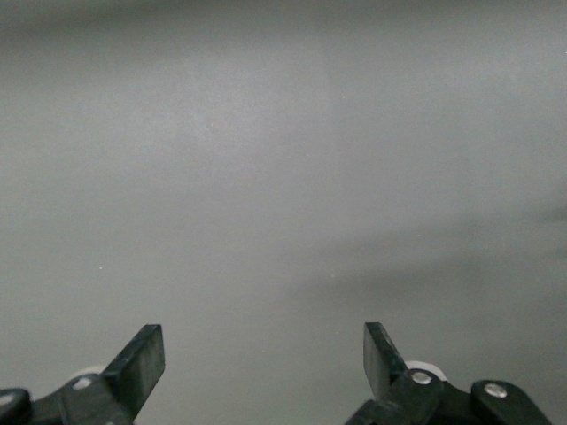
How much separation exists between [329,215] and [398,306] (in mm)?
201

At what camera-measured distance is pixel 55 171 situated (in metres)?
0.568

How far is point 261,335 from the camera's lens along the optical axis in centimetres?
60.5

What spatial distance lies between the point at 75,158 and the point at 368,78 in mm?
493

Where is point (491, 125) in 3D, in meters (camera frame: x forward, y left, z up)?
(0.543, -0.327, 0.145)

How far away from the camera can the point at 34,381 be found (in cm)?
62.7

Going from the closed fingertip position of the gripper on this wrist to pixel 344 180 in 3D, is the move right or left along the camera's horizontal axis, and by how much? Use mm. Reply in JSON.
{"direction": "right", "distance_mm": 105}

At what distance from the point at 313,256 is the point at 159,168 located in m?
0.293

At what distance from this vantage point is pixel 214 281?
23.29 inches

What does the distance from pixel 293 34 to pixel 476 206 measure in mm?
404

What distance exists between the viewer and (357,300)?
59.2 cm

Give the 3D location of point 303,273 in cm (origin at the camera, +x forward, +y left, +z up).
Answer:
(58.7, -2.9, -9.7)

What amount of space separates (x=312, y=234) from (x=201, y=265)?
0.196m

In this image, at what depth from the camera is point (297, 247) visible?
0.580 metres

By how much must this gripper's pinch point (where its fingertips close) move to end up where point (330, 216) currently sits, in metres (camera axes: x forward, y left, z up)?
(0.407, -0.084, 0.062)

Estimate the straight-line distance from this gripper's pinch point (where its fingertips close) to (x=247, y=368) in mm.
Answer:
502

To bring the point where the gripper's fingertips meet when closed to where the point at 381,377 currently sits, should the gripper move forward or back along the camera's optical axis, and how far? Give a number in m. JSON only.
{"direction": "back", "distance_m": 0.042}

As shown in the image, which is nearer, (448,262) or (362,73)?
(362,73)

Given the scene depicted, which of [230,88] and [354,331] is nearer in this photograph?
[230,88]

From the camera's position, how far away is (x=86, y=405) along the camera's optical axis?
0.308 feet

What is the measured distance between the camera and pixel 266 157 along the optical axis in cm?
55.8

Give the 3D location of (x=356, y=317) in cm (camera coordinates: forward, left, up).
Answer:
(59.7, -12.2, -17.6)

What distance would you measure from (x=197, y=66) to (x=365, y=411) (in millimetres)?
559

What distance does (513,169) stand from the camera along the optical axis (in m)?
0.554

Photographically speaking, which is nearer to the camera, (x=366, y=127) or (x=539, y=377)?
(x=366, y=127)
